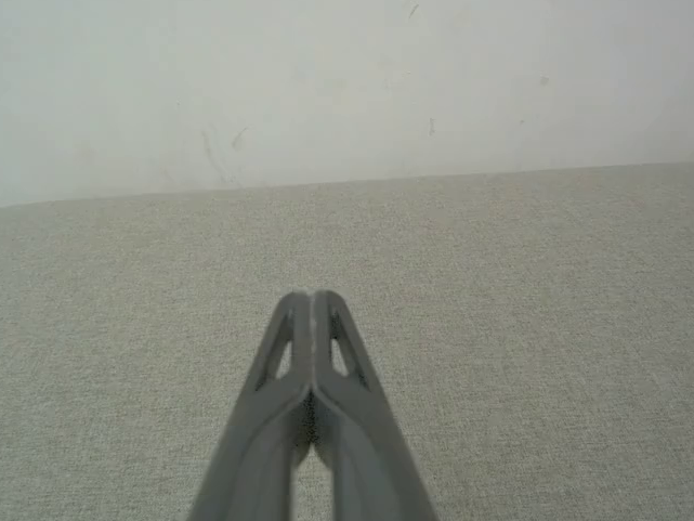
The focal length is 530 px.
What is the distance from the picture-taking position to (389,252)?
14.47 inches

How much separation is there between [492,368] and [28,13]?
556mm

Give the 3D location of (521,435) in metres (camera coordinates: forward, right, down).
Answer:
(0.250, 0.080, 0.081)

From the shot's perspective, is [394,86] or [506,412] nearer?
[506,412]

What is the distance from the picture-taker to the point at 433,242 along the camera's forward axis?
376 millimetres

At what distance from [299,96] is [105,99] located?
217 millimetres

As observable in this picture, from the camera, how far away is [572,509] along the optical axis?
22.6 centimetres

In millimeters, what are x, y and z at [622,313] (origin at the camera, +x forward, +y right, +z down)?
(309, 157, 31)

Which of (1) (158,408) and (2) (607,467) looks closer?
(2) (607,467)

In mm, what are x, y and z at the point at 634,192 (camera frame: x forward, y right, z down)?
(431, 232, -55)

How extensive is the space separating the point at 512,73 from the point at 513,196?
0.752 ft

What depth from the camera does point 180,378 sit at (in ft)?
0.943

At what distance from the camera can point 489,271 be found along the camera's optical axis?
345 millimetres

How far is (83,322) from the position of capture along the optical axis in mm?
332

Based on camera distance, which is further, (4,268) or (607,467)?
(4,268)

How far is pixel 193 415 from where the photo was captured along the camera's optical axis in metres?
0.269

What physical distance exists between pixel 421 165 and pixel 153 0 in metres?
0.350

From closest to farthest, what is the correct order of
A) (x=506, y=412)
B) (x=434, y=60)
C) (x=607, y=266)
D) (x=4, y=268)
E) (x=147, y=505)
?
(x=147, y=505), (x=506, y=412), (x=607, y=266), (x=4, y=268), (x=434, y=60)

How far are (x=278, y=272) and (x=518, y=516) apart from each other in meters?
0.201

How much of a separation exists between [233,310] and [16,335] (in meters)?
0.139

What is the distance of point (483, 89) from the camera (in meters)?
0.598

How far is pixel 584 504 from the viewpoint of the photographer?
0.746 ft

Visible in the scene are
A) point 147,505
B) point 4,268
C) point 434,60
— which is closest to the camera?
point 147,505
